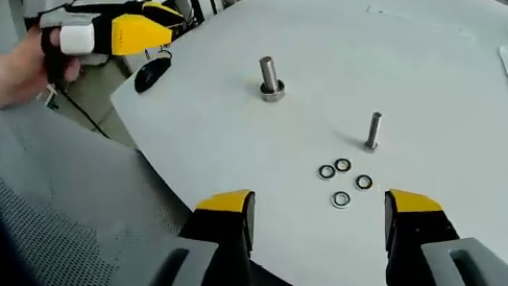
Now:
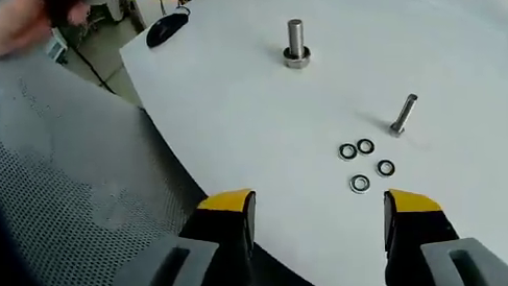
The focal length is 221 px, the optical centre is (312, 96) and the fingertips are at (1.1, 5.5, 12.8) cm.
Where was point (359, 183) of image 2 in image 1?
[340, 199]
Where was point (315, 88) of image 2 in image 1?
[291, 116]
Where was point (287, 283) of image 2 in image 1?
out of view
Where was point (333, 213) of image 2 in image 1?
[319, 228]
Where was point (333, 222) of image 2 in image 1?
[320, 237]
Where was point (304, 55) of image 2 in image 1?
[279, 89]
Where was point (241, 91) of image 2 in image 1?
[225, 127]
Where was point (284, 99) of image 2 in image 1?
[264, 131]
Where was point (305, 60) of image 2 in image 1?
[280, 92]
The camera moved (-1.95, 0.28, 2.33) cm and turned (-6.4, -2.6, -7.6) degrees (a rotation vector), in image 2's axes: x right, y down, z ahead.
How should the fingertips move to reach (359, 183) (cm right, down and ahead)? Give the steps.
Match in image 1: (340, 199)
Lens distortion: too large to triangulate
Depth ~ 20.1 cm
Right of the camera ~ 4.6 cm
Down from the camera ~ 8.6 cm
Offset = (right, down, depth) - fingertips = (4.6, 8.6, 20.1) - (1.1, 5.5, 12.8) = (3.5, 3.1, 7.3) cm
Would closing now pinch that exact spot? no
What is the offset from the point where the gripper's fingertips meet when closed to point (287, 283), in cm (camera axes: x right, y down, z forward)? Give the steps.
Match in image 1: out of view, so can't triangulate
Depth ~ 13.9 cm
Right of the camera ~ -2.2 cm
Down from the camera ~ 16.2 cm
Offset = (right, down, depth) - fingertips = (-2.2, 16.2, 13.9) - (1.1, 5.5, 12.8) = (-3.3, 10.7, 1.1) cm
Would closing now pinch that exact spot? no
